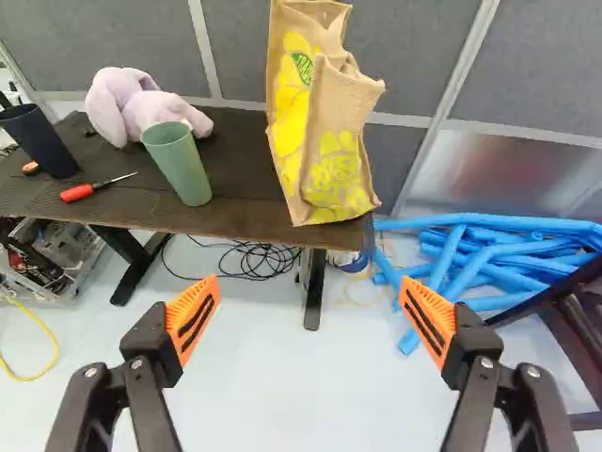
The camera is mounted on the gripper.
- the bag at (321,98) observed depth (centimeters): 31
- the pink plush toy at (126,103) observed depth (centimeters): 59
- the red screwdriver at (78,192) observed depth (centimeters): 52
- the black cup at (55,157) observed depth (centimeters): 55
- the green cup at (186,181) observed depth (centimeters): 47
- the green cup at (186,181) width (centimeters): 8
